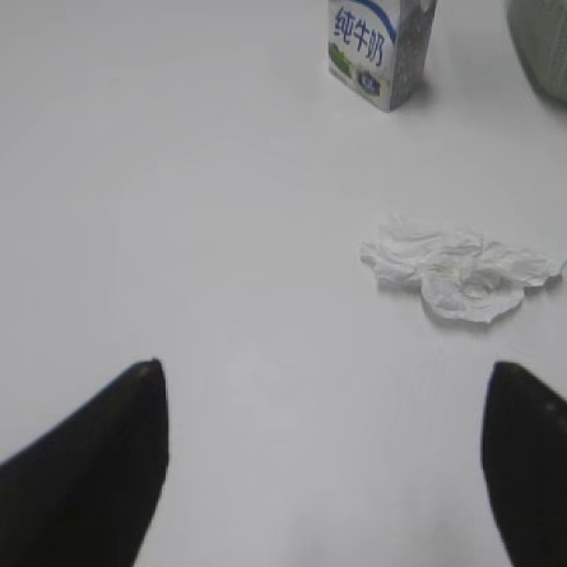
### Quick check: fingertips to the paper @ [470, 277], along the approach axis, how far (millimeters)?
About 247 millimeters.

### Quick one: lateral offset from the jaws to the paper @ [470, 277] (millimeters)?
Right by 91 millimeters.

